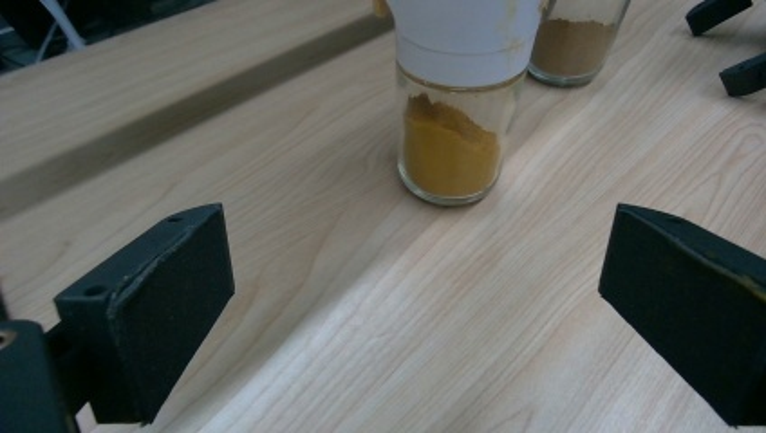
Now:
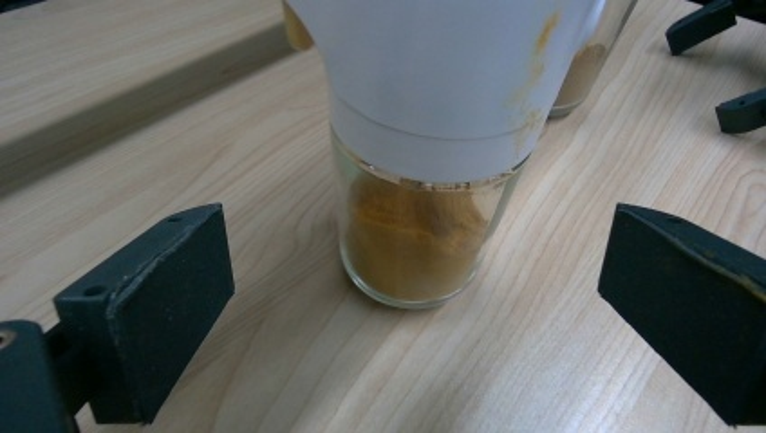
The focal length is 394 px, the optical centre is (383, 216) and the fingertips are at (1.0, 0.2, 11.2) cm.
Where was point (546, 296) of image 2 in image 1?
[552, 206]
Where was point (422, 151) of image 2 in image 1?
[448, 64]
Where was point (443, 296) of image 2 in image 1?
[471, 194]
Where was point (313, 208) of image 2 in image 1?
[378, 146]
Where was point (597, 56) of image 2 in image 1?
[606, 31]
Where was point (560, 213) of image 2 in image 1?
[571, 153]
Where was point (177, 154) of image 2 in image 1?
[278, 112]
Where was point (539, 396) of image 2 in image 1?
[539, 264]
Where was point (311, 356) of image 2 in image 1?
[375, 234]
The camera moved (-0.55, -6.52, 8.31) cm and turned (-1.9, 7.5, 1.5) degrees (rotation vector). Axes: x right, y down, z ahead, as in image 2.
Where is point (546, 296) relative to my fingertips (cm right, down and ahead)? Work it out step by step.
Same point in image 1: (552, 206)
Lens distortion: small
Without the rotation = (552, 206) rotated by (1.9, -7.5, -1.5) degrees = (494, 190)
Parallax in y = 190 - 296 = -106 px
Pixels from centre = 190 - 216 = -26 px
Depth = (focal length · move down - pixels from centre · move ahead) / parallax = (394 · (-6.52) - (-26) · 8.31) / (-106) = (-2568.88 - (-216.06)) / (-106) = -2352.82 / (-106) = 22.2 cm
Right of the camera = (x - centre x) · depth / focal length = (546 - 383) · 22.2 / 394 = 9.2 cm
Down from the camera = (y - centre y) · depth / focal length = (296 - 216) · 22.2 / 394 = 4.5 cm
From the fingertips = (right, down, depth) - fingertips = (9.2, 4.5, 22.2) - (1.0, 0.2, 11.2) = (8.2, 4.3, 11.0) cm
Between the fingers? no
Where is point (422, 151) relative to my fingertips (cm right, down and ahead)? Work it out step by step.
Same point in image 1: (448, 64)
Lens distortion: small
Without the rotation = (448, 64) rotated by (1.9, -7.5, -1.5) degrees = (392, 50)
Parallax in y = 50 - 151 = -101 px
Pixels from centre = 50 - 216 = -166 px
Depth = (focal length · move down - pixels from centre · move ahead) / parallax = (394 · (-6.52) - (-166) · 8.31) / (-101) = (-2568.88 - (-1379.46)) / (-101) = -1189.42 / (-101) = 11.8 cm
Right of the camera = (x - centre x) · depth / focal length = (422 - 383) · 11.8 / 394 = 1.2 cm
Down from the camera = (y - centre y) · depth / focal length = (151 - 216) · 11.8 / 394 = -1.9 cm
From the fingertips = (right, down, depth) - fingertips = (1.2, -1.9, 11.8) - (1.0, 0.2, 11.2) = (0.2, -2.1, 0.6) cm
Between the fingers? no
